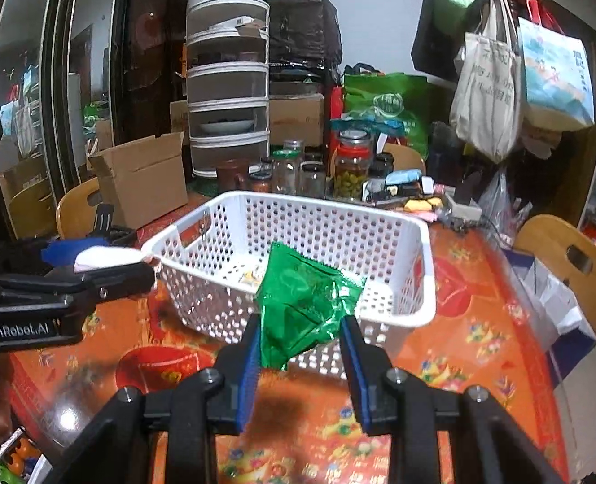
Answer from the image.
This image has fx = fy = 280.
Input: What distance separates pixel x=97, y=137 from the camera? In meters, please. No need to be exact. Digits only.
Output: 1.37
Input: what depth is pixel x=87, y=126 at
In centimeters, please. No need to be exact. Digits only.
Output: 143
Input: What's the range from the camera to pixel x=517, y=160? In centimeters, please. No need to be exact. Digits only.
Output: 73
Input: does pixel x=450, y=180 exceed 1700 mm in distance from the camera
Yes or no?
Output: no
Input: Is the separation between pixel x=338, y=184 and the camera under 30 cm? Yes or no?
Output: no
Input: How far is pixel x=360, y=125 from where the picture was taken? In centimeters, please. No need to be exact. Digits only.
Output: 107
